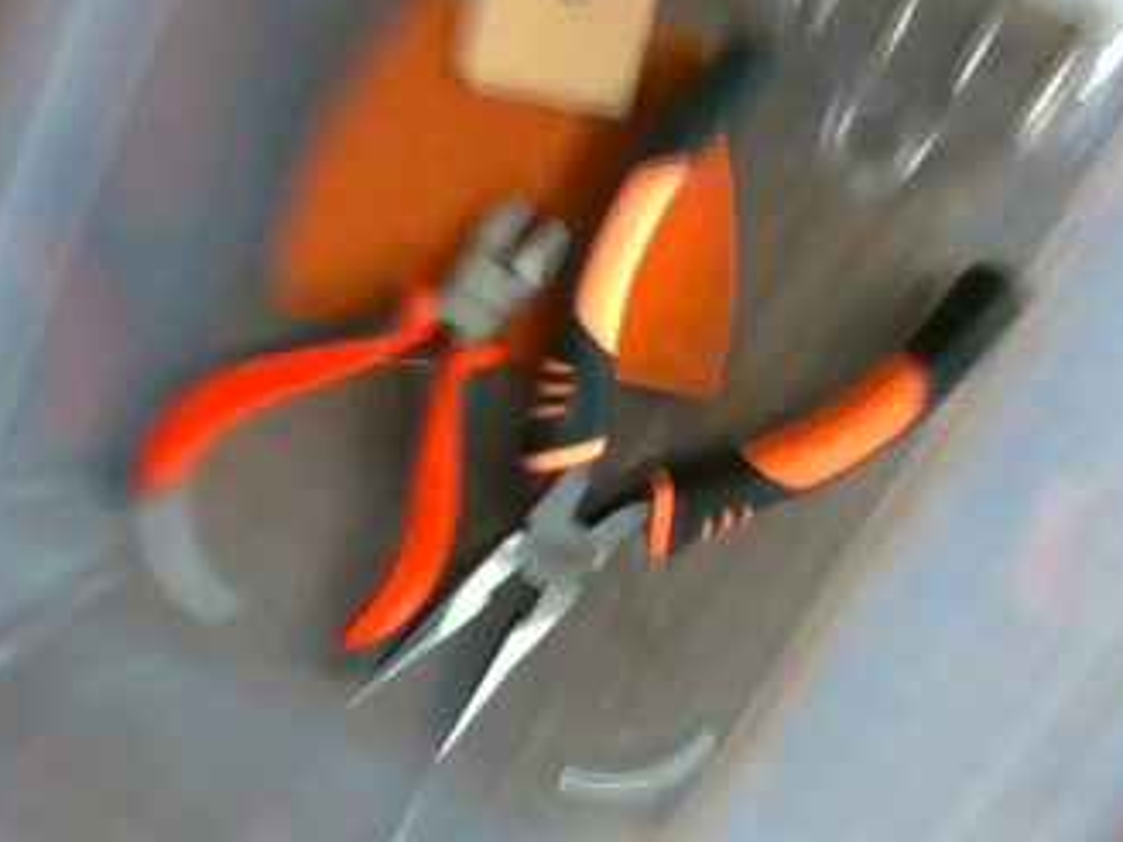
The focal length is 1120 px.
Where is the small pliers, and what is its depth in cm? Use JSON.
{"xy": [505, 272], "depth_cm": 22.0}
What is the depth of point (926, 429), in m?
0.238
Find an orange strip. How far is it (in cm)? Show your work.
Pixel: (823, 446)
Edge pixels: (768, 475), (927, 380)
Size in the image = sqrt((927 - 768)^2 + (475 - 380)^2) = 185 px
Physical size: about 3.7 cm
Distance from the camera = focal length * physical size / size in the image = 1120 * 3.7 / 185 = 22.4 cm
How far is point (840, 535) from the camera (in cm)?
24.5
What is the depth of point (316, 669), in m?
0.258
